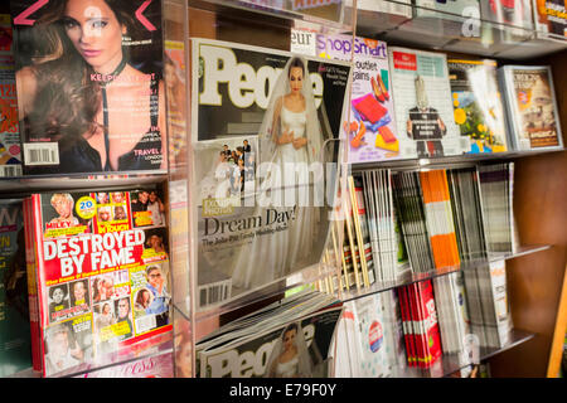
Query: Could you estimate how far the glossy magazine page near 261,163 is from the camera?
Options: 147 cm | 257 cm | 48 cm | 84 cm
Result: 48 cm
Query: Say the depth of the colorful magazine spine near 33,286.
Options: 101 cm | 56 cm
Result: 56 cm
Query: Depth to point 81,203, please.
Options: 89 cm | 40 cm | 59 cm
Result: 59 cm
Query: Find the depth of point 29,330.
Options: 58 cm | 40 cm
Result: 58 cm
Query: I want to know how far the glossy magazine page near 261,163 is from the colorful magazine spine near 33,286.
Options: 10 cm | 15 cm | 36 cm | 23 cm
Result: 36 cm
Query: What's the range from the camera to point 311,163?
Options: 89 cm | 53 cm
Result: 53 cm
